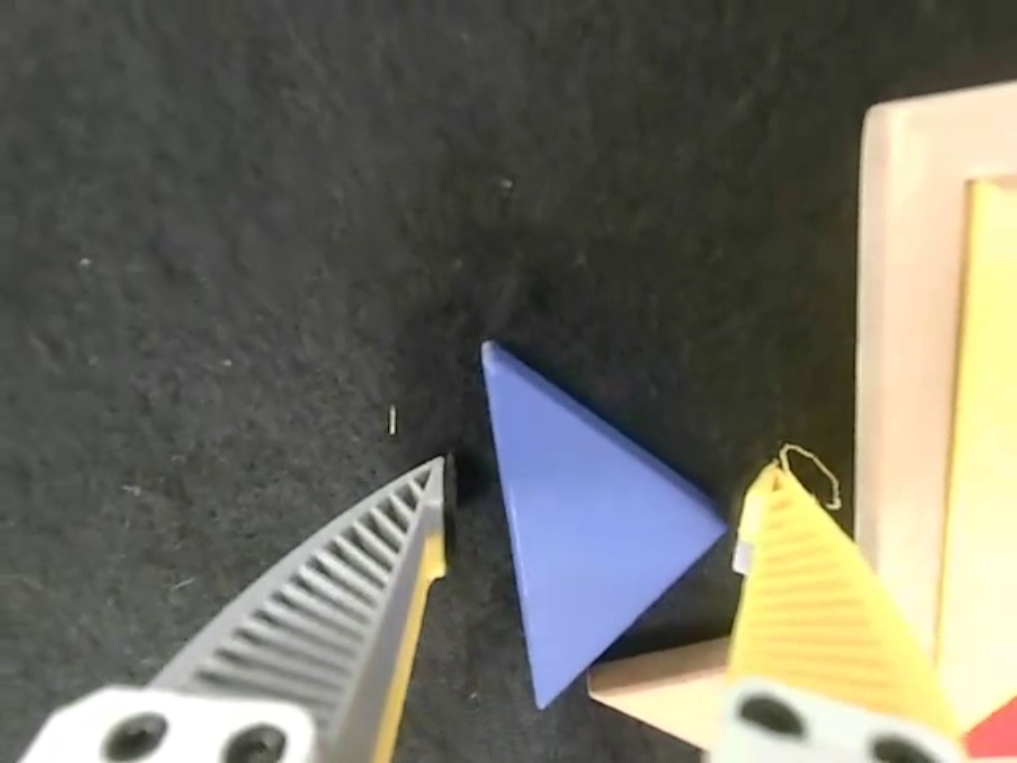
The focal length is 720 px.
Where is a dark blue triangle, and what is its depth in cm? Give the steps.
Position in the image: (580, 517)
Edges: (508, 525), (702, 494)
Size in the image = √((702 - 508)² + (525 - 494)²) = 196 px
Physical size ≈ 3.4 cm
Depth = focal length · physical size / size in the image = 720 · 3.4 / 196 = 12.5 cm
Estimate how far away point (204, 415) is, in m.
0.127
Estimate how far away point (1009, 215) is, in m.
0.104
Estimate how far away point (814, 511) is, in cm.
11.2
